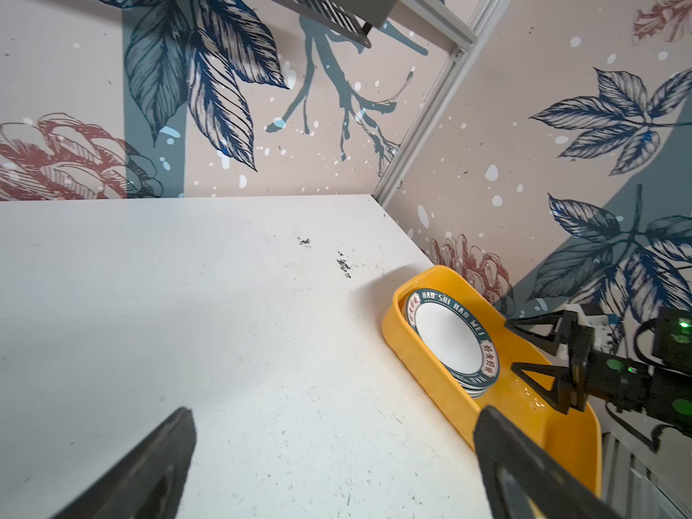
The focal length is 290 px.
1. Which sits closer to the camera, the spot at pixel column 598, row 72 or the spot at pixel column 108, row 375, in this frame? Reply in plain English.
The spot at pixel column 108, row 375, by the look of it.
2. Report the depth value at the spot at pixel column 542, row 119. [inches] Reply in plain English.
Roughly 23.9 inches from the viewpoint.
3. What is the range offset of the spot at pixel column 274, row 153 behind the spot at pixel column 113, row 478? [inches] Reply in plain English.
Approximately 21.0 inches.
4. How far away does the spot at pixel column 97, row 287 sit from the point where this was shot? [inches] Reply in plain English.
About 13.4 inches.
5. In three-dimensional space, how far apart are the spot at pixel column 598, row 72 and the spot at pixel column 113, row 478? [inches] Reply in plain English.
Just about 30.7 inches.
6. What is the true 3D distance from the spot at pixel column 97, row 287 to the spot at pixel column 274, row 153? [inches] Reply in plain English.
Estimated: 15.1 inches.
7. In this picture, how far from the camera is the spot at pixel column 467, row 437? [inches] Reply in plain English.
Looks like 16.9 inches.
